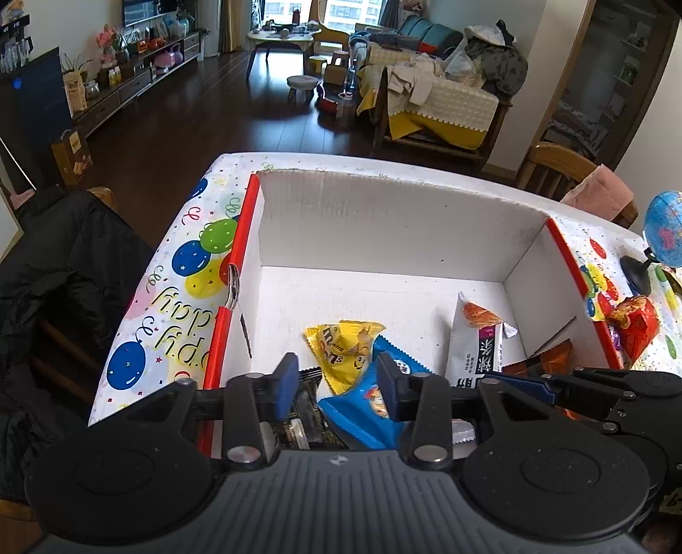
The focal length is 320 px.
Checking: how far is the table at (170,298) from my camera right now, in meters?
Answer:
0.264m
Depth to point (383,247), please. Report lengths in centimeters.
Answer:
29.0cm
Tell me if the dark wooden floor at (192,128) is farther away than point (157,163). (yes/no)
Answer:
Yes
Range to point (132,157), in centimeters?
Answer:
159.9cm
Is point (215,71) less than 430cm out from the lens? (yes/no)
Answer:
Yes
